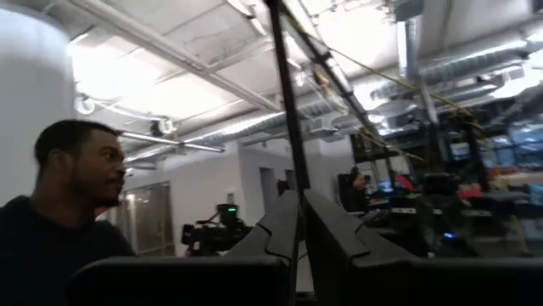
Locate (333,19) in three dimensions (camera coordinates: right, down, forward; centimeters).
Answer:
(46.6, -104.0, 212.4)

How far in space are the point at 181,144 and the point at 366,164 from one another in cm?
245.7

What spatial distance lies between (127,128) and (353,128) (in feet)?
9.14

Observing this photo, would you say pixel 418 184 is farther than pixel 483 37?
No

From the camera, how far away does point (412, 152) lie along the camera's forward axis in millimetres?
3521

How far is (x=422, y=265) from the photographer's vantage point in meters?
0.04

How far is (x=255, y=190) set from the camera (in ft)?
12.84

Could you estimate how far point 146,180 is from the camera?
409.7 centimetres

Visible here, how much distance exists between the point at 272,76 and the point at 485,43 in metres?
2.08

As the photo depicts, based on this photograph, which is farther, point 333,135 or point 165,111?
point 333,135

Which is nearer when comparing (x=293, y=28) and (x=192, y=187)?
(x=293, y=28)

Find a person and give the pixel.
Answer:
[58, 212]

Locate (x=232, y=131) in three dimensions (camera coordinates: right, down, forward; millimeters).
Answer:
(-511, -292, 3470)

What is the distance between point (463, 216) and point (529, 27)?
3121 millimetres

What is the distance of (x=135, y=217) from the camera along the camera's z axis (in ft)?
13.23

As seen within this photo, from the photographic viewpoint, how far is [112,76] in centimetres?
246.6

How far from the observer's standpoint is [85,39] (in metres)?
1.92

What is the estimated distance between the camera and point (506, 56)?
102.83 inches
